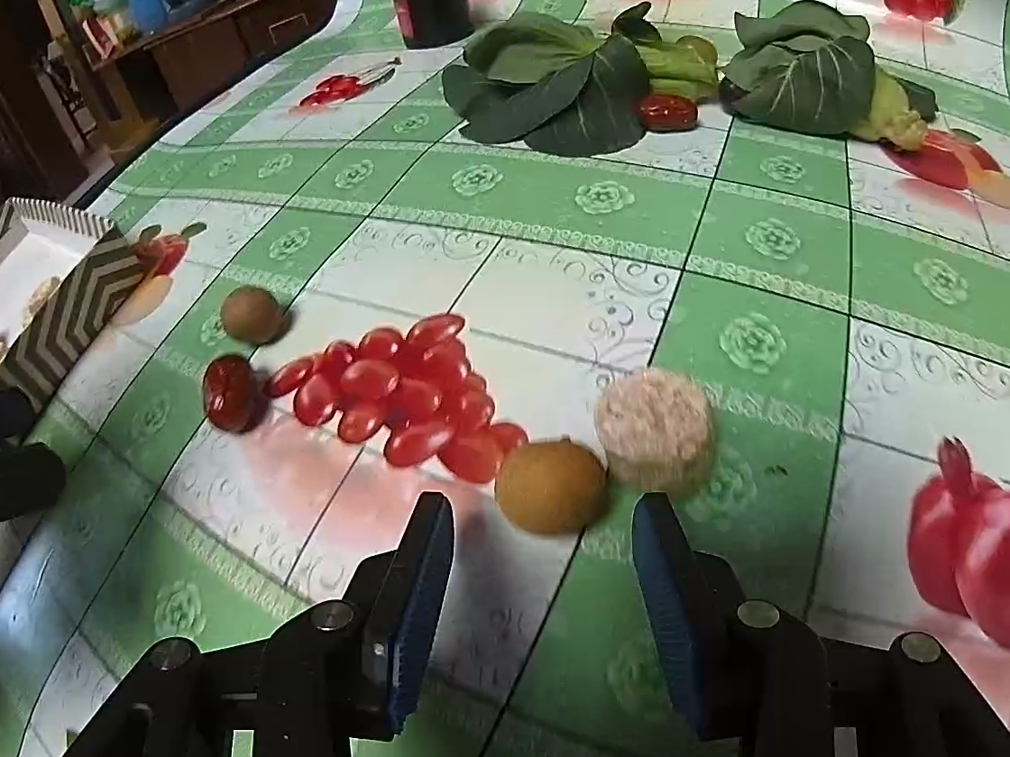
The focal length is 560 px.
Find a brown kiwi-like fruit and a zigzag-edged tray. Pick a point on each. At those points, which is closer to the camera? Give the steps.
Brown kiwi-like fruit: at (550, 484), depth ~ 12.0 cm
Zigzag-edged tray: at (70, 306), depth ~ 19.7 cm
Comparison: 12.0 < 19.7
Answer: brown kiwi-like fruit
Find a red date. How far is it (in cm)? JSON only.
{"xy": [230, 394], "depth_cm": 15.8}
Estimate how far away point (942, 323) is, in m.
0.152
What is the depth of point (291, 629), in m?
0.071
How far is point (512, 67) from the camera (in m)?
0.246
